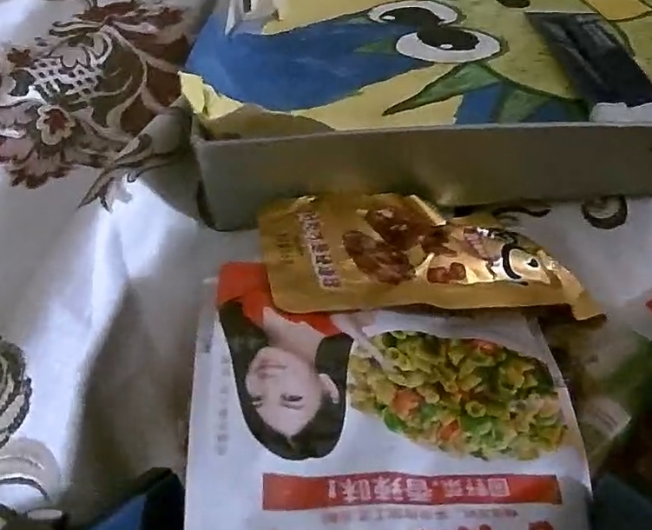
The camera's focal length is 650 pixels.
Could you estimate how far point [66, 205] is from the camera?
Answer: 218 millimetres
Could you estimate how far point [272, 167] is from the camera?
Answer: 206 millimetres
Could you estimate how far point [131, 522] is from the camera?
Answer: 111 millimetres
Could you estimate how far point [70, 167] is from the camera?
Answer: 242 millimetres
Could you estimate how far point [564, 147] is from the camera?
Answer: 205 millimetres
Could you estimate how far point [1, 13] is from the camera?
Answer: 329 millimetres
In this picture, how far from the camera is point [379, 431]?
Answer: 139 millimetres
how far is it point [1, 13] to point [379, 431]
Answer: 338 millimetres
